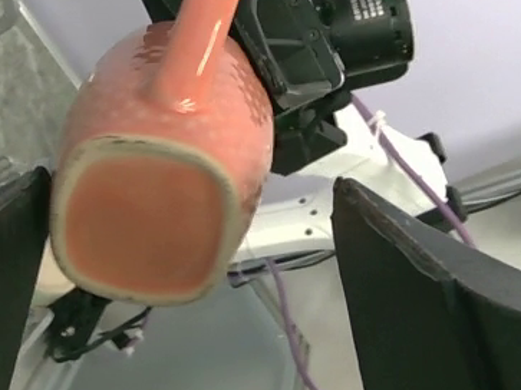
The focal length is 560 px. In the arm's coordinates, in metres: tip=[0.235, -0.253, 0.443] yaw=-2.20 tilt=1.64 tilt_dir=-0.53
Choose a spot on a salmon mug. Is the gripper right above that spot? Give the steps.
Salmon mug: pixel (165, 158)
Where the gripper would land: (191, 186)
Offset right in the image ≈ -0.024 m
Offset up in the image ≈ -0.013 m, after correcting for the viewing angle (in raw pixels, the point is above the landing spot)
Image right, in the arm's axes = (cos(yaw), sin(yaw)) = (cos(-2.20), sin(-2.20)) = (-0.589, -0.808)
Image up, in the arm's axes = (-sin(yaw), cos(yaw)) = (0.808, -0.589)
Move = offset right × image right + offset up × image up = -0.024 × (-0.589, -0.808) + (-0.013) × (0.808, -0.589) = (0.004, 0.027) m
Goal = tip + move = (0.235, -0.253) + (0.004, 0.027) = (0.239, -0.226) m
Length of the move = √(0.004² + 0.027²) = 0.027 m
Lined up (within 0.02 m)? 0.027 ≥ 0.02, so no
